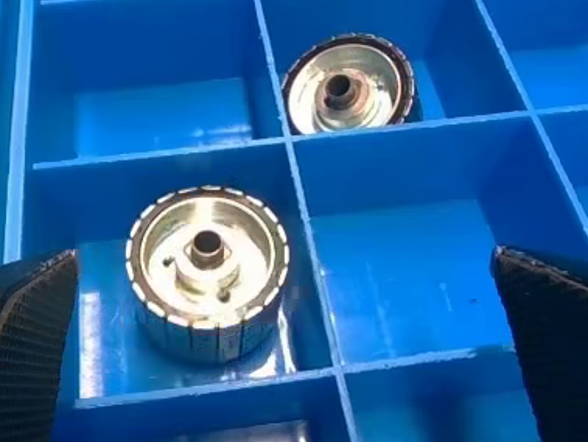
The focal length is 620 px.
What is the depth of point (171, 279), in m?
0.14
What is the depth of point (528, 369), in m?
0.09
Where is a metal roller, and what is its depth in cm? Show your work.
Position in the image: (209, 249)
Edge pixels: (207, 187), (207, 361)
Size in pixels = 361 - 187 = 174 px
True size ≈ 4.0 cm
Depth = focal length · true size / size in pixels = 620 · 4.0 / 174 = 14.3 cm
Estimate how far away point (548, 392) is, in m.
0.09
